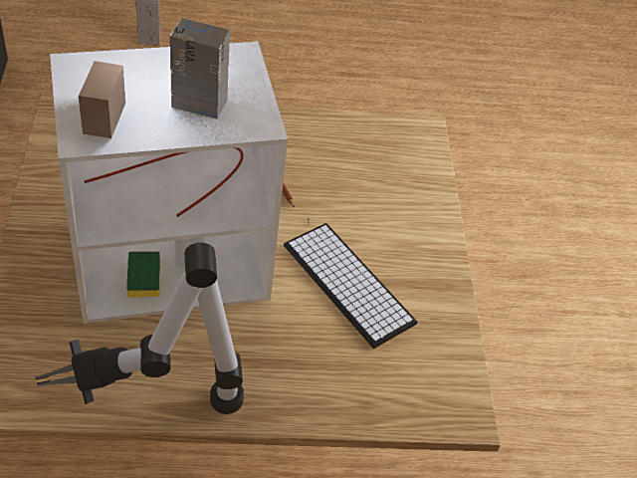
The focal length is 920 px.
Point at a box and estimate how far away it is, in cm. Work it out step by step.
Position in the image: (102, 99)
Edges: (95, 136), (107, 63)
Size in the image = sqrt((107 - 95)^2 + (136 - 63)^2) = 74 px
True size ≈ 13.6 cm
Depth = focal length * true size / size in the image = 920 * 13.6 / 74 = 169.1 cm
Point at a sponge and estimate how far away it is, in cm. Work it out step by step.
Position in the image: (143, 274)
Edges: (127, 273), (159, 273)
Size in the image = 159 - 127 = 32 px
True size ≈ 7.2 cm
Depth = focal length * true size / size in the image = 920 * 7.2 / 32 = 207.0 cm
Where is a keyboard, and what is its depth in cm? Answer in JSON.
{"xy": [350, 285], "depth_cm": 217.1}
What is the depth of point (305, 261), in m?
2.207
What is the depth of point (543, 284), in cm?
310.8
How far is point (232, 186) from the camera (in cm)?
200.4
